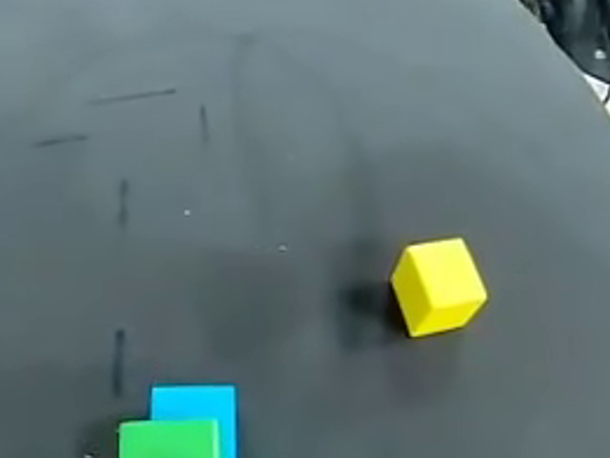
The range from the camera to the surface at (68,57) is 32.8 cm.
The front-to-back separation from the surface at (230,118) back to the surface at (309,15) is 8.5 cm.
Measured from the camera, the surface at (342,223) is 25.4 cm away.
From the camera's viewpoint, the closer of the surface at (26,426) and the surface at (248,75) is the surface at (26,426).
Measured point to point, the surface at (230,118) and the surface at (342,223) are 9.7 cm apart.
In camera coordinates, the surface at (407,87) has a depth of 33.2 cm.
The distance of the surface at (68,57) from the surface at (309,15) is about 19.0 cm.
